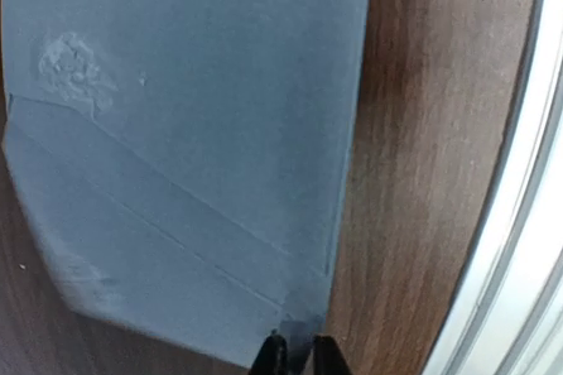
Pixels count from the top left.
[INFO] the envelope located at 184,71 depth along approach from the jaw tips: 108 mm
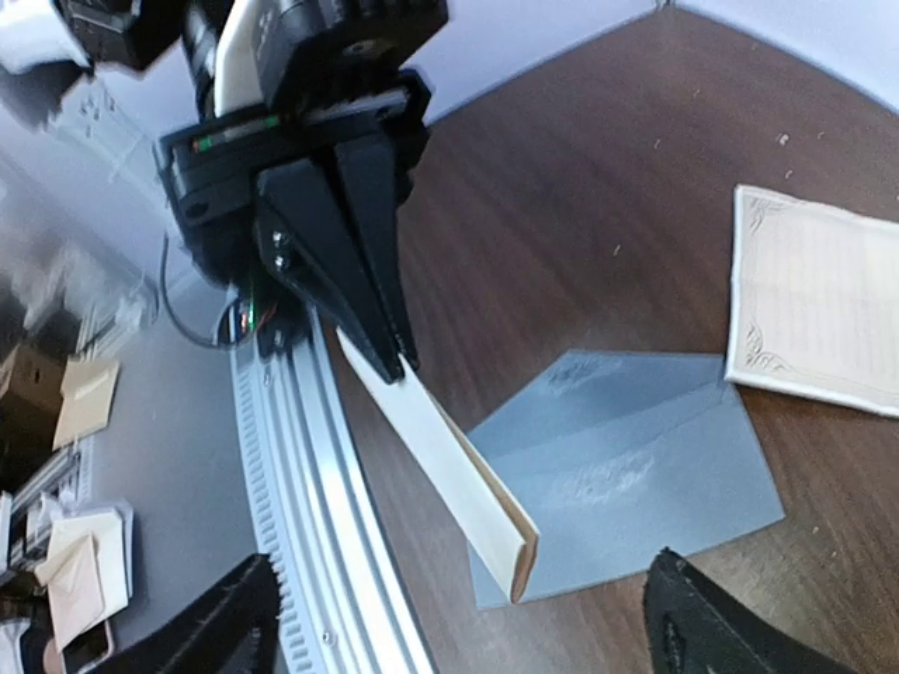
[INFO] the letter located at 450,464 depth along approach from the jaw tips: 59 mm
